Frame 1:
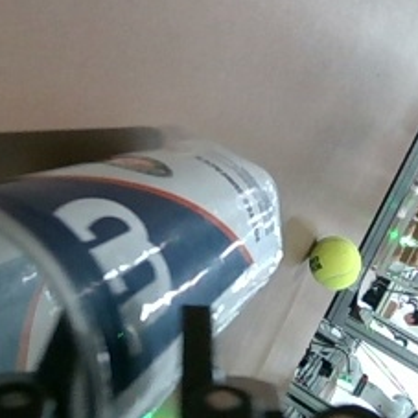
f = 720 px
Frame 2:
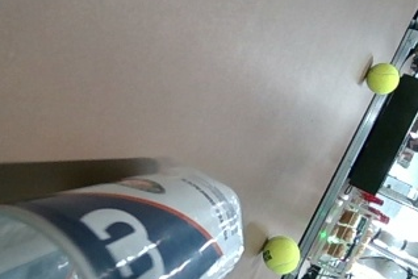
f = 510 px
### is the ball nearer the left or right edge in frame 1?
right

